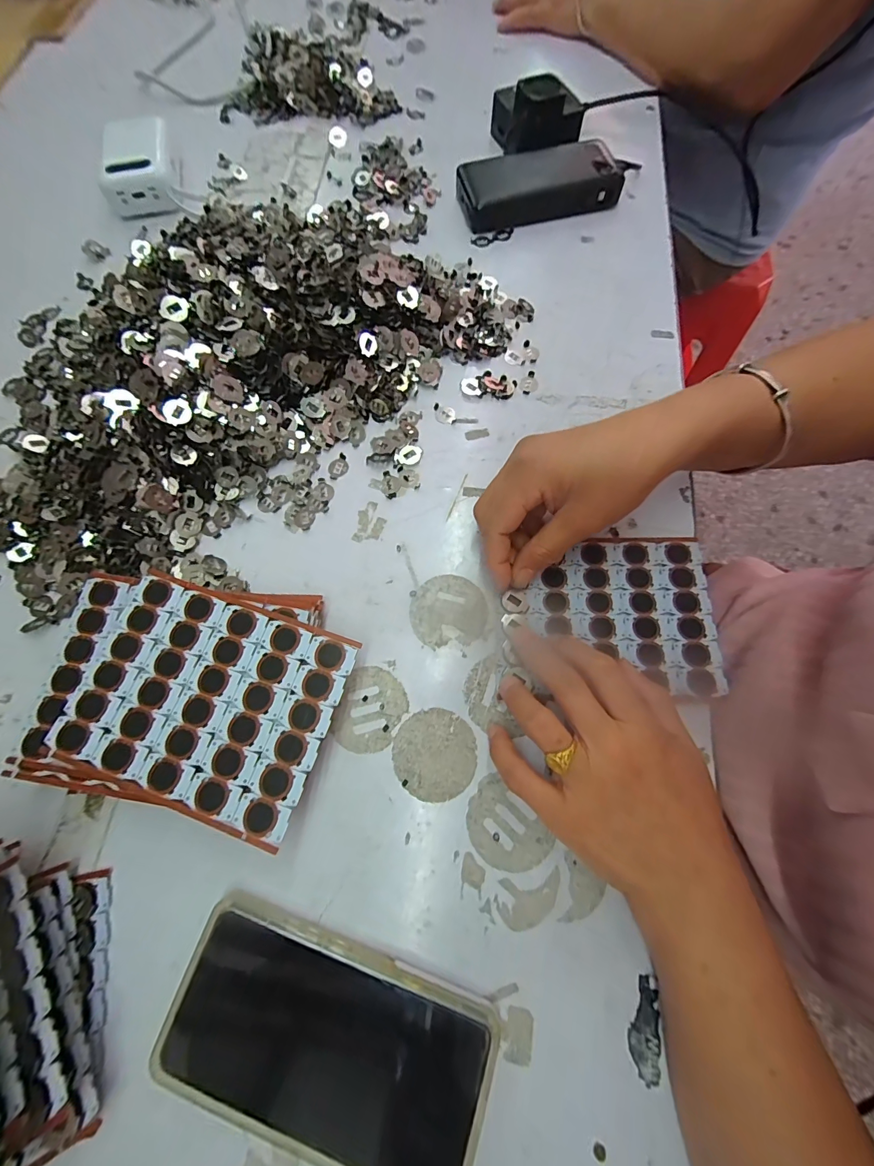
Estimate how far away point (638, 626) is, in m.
0.28
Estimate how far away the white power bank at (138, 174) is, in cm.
41.8
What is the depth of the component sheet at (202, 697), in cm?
23.7
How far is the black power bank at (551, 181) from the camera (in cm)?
41.3
